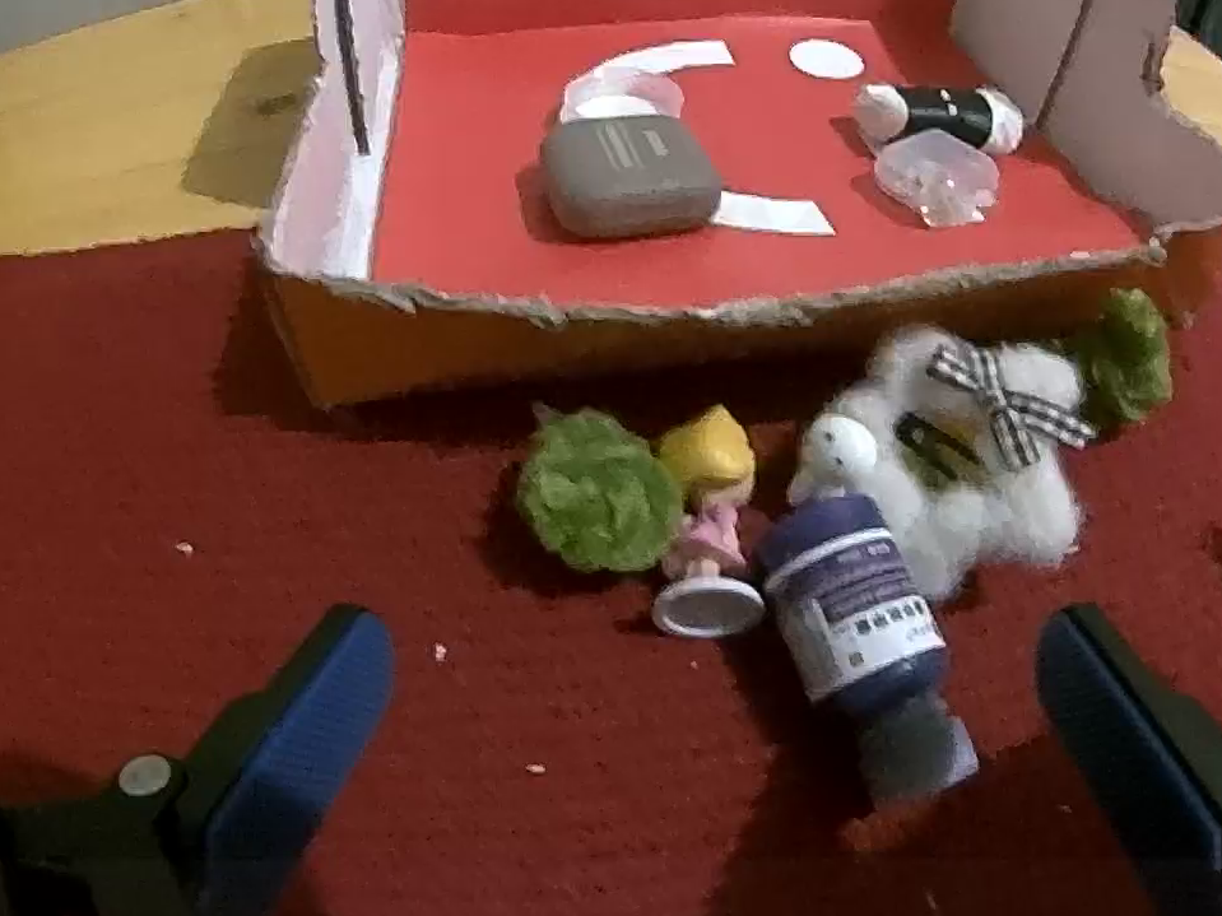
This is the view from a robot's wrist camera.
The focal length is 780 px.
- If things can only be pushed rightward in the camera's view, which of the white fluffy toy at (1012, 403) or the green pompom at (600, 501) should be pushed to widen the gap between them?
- the white fluffy toy
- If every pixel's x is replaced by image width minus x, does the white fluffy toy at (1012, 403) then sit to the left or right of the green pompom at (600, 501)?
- left
